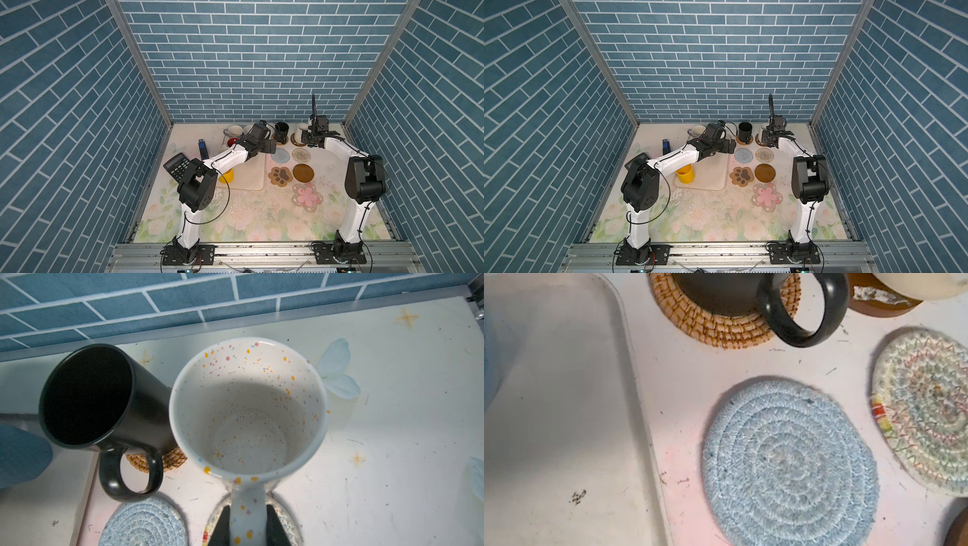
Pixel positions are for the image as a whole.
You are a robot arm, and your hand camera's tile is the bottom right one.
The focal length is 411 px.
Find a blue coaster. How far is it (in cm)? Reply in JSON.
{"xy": [789, 478], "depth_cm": 24.4}
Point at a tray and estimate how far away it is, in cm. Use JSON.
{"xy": [568, 395], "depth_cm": 23.9}
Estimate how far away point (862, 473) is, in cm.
25.5
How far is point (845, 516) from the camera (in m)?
0.243
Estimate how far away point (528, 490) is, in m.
0.217
